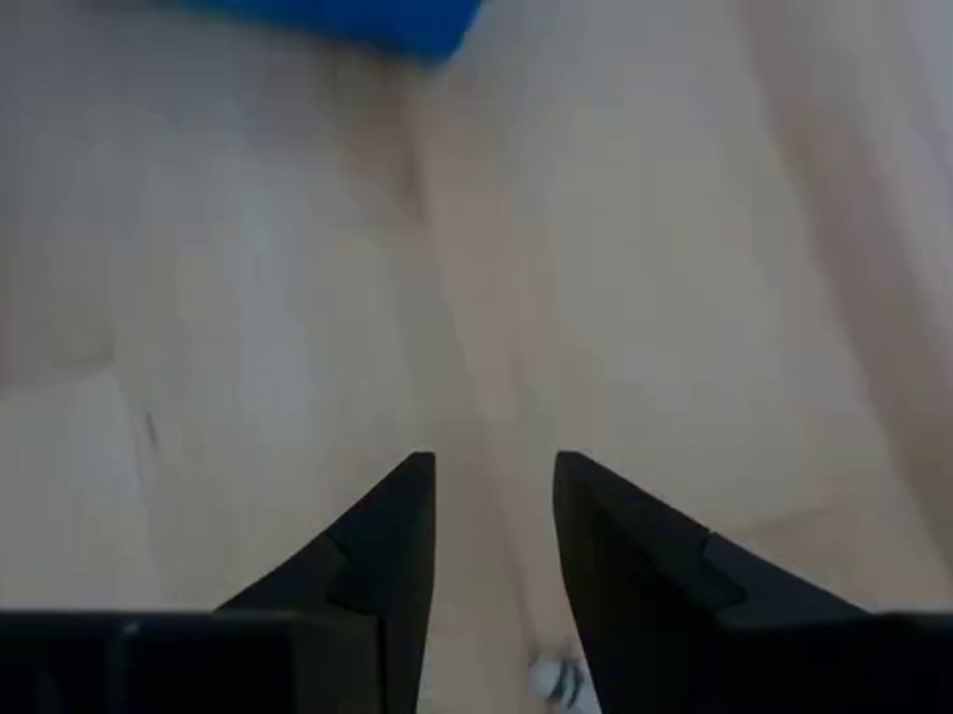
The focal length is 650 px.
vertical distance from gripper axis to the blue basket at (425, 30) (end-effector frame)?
up by 7.9 cm

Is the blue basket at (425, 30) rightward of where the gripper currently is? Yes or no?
no

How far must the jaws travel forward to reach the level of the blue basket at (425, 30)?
10.6 cm

